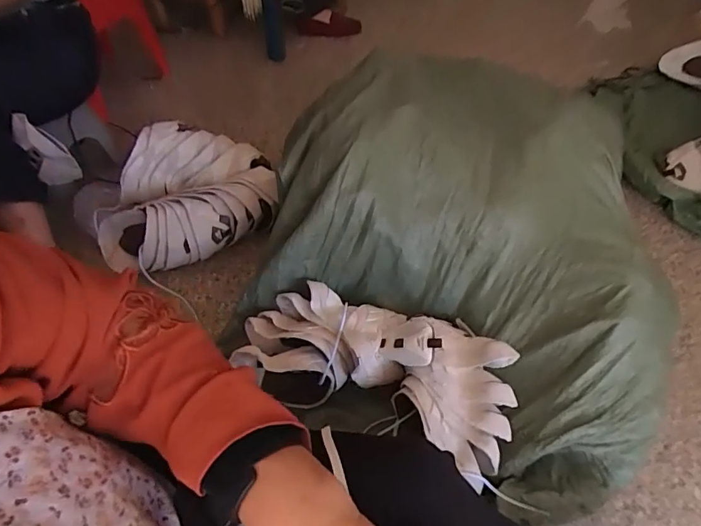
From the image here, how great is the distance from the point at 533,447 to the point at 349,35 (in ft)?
4.37

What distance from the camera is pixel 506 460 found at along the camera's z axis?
2.325ft

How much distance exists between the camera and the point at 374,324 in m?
0.80

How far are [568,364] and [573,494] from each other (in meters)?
0.18

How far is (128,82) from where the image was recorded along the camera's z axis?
1333 mm

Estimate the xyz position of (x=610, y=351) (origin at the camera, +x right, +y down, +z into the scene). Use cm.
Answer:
(38.4, 13.0, 70.3)

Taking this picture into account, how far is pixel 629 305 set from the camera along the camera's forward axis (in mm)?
725

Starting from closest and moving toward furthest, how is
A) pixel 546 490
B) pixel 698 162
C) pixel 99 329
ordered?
1. pixel 99 329
2. pixel 546 490
3. pixel 698 162

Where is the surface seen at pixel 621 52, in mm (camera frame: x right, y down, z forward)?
(869, -675, 1528)

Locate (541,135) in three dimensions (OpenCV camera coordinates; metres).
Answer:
(0.330, -0.220, 0.819)

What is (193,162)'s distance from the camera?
105.0cm

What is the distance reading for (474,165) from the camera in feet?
2.63

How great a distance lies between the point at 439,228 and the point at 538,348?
252mm

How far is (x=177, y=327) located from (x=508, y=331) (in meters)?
0.63

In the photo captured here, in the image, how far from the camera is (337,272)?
0.85 metres

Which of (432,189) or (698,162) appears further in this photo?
(698,162)

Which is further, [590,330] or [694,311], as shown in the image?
[694,311]

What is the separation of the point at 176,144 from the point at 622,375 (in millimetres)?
970

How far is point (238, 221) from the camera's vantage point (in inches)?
40.83

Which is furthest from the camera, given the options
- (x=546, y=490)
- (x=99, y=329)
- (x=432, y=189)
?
(x=432, y=189)

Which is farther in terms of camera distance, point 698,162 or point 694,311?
point 698,162

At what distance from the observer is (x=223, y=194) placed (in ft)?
3.30

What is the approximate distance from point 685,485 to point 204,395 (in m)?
0.85
